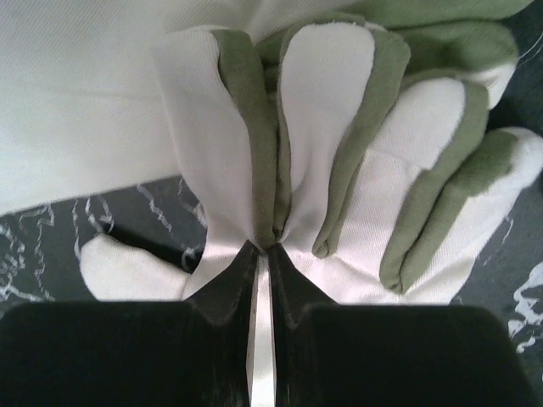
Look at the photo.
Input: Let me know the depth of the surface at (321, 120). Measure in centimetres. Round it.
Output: Roughly 10 centimetres from the viewpoint.
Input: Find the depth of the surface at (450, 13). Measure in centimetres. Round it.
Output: It's about 9 centimetres away.
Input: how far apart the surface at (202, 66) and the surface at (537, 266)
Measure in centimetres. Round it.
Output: It's about 17 centimetres.
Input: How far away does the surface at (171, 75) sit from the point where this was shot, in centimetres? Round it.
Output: It's roughly 10 centimetres from the lens.
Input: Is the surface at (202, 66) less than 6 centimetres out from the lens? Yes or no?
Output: no
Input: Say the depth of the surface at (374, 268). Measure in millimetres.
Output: That's 143 millimetres.
